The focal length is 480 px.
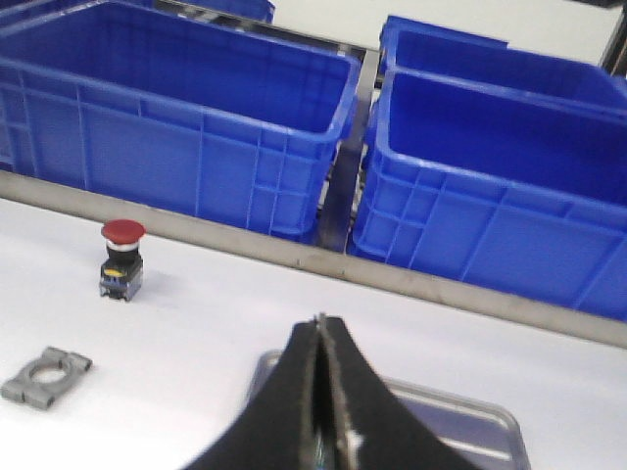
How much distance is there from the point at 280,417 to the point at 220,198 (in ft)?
1.68

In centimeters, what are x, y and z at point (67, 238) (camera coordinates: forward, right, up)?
(55.8, -27.9, -1.7)

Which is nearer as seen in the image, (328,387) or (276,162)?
(328,387)

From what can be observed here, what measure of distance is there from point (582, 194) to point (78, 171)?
763mm

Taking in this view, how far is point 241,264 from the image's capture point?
582mm

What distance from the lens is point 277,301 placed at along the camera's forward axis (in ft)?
1.75

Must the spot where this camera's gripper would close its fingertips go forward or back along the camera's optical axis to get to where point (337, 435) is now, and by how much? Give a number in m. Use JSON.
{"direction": "back", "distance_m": 0.045}

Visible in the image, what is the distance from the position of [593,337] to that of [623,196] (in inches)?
11.32

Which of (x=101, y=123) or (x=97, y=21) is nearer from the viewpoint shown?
(x=101, y=123)

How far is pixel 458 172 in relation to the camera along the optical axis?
497 mm

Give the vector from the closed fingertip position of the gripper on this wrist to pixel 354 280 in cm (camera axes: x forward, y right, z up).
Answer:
(47.7, 5.1, -3.8)

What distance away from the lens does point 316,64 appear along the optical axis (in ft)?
2.51

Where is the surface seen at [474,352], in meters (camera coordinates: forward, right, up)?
(0.528, 0.178, -0.139)

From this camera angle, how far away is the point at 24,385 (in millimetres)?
363

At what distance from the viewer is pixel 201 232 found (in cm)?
59.1

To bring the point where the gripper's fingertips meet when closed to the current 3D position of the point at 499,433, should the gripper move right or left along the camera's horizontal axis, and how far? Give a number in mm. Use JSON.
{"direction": "right", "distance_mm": 164}

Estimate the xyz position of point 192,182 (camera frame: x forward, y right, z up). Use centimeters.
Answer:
(56.7, -13.9, 4.9)

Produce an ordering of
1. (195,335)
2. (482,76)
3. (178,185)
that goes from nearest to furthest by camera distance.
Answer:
(195,335) → (178,185) → (482,76)

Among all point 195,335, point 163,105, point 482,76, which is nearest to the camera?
point 195,335

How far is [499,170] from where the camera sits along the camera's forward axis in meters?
0.81

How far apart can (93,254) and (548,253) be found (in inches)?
19.90

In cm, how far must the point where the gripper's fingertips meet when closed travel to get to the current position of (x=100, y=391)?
33.5

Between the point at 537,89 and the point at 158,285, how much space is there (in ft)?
2.94

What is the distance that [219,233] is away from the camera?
0.59 metres

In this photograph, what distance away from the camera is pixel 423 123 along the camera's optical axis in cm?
78.9

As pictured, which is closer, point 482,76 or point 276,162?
point 276,162

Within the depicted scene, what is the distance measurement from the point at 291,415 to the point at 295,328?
1.33 inches
